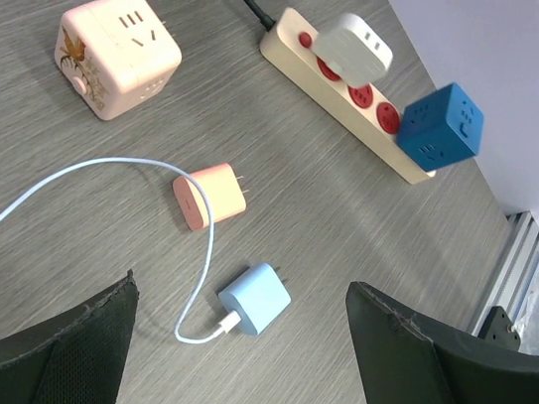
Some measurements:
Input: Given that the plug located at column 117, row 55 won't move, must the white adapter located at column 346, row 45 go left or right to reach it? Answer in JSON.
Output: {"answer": "left"}
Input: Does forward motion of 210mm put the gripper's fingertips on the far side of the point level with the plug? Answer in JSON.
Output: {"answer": true}
